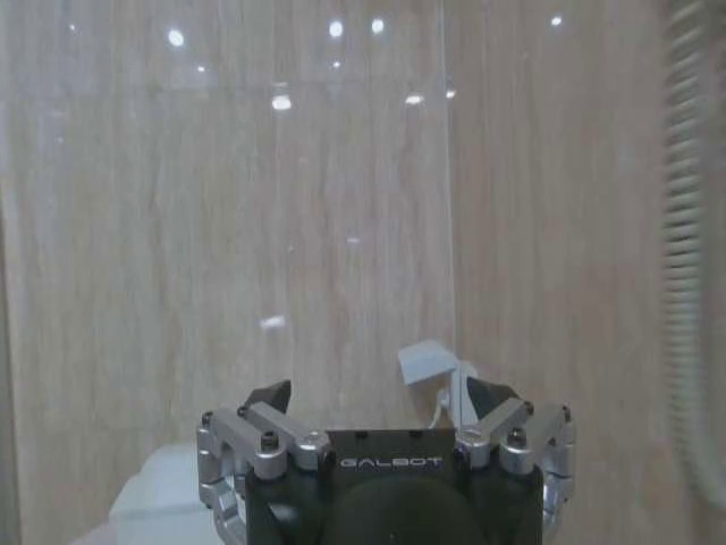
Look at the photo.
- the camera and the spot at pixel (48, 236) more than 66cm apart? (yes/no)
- Yes
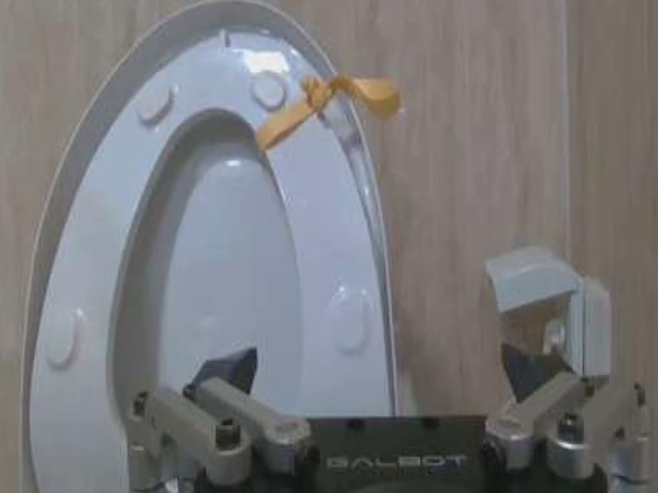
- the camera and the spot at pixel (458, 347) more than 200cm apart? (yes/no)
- No
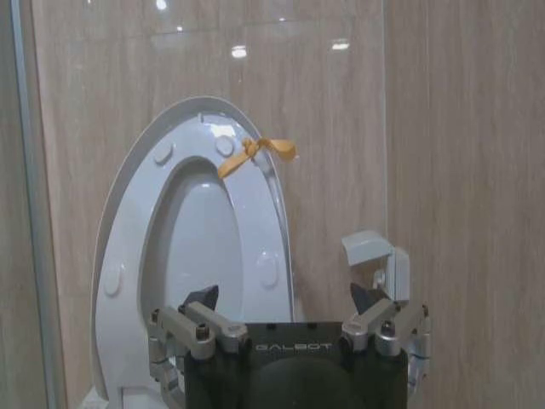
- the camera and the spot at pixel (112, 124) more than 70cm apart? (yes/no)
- Yes
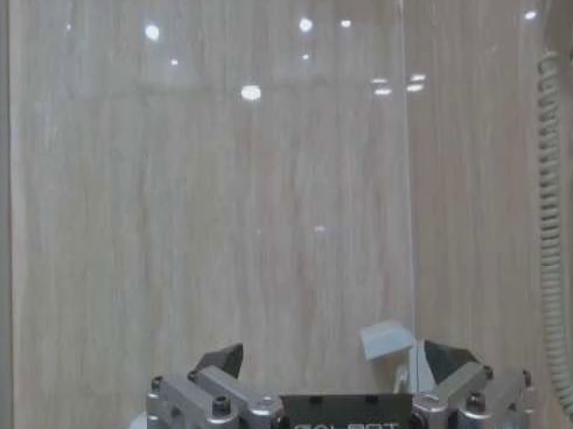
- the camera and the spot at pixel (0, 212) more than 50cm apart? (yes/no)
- Yes
